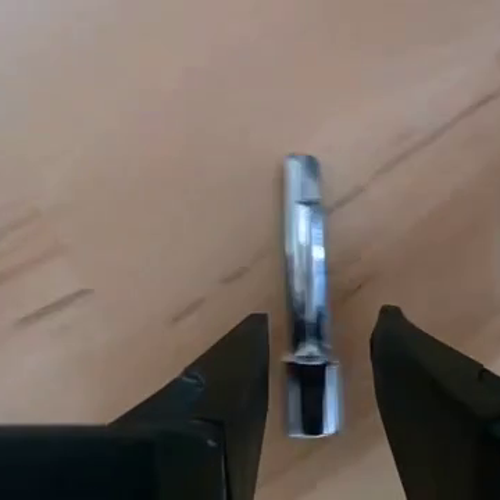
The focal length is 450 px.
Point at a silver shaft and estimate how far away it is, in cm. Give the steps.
Position in the image: (314, 403)
Opposite edges: (307, 155), (314, 436)
Apparent size = √((314 - 307)² + (436 - 155)²) = 281 px
Physical size ≈ 7.2 cm
Distance from the camera = focal length · physical size / apparent size = 450 · 7.2 / 281 = 11.5 cm
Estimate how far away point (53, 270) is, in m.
0.122
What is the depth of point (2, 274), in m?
0.122
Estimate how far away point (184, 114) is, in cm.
12.1
